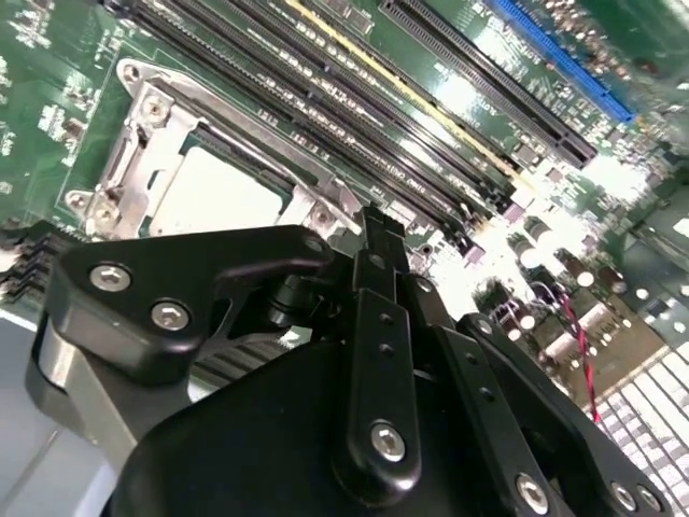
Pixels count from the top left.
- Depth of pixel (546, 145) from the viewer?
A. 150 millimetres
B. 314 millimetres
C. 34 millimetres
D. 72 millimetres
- A. 150 millimetres
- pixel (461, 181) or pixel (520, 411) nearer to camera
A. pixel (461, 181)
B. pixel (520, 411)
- B. pixel (520, 411)
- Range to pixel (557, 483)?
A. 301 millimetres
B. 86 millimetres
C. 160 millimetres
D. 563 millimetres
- B. 86 millimetres
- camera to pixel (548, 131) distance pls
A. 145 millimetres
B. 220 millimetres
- A. 145 millimetres
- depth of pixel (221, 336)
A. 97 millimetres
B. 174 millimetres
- A. 97 millimetres
